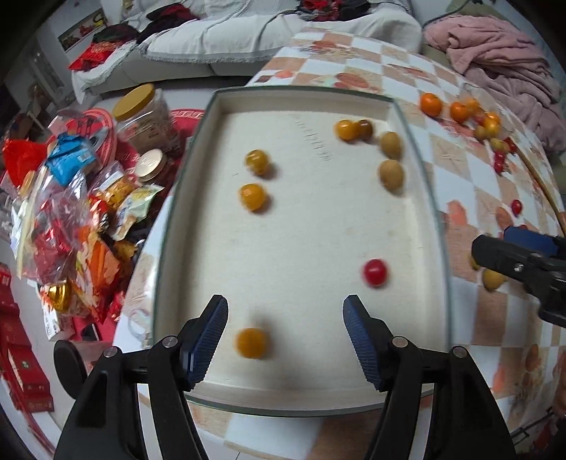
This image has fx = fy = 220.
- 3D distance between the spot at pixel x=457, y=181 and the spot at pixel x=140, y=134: 55.8cm
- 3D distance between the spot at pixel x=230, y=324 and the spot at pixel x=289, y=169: 14.2cm
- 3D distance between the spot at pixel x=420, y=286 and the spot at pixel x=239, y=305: 14.8cm
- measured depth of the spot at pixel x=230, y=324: 15.2cm
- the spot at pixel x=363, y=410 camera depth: 10.3cm
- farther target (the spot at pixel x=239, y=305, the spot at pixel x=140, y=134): the spot at pixel x=140, y=134
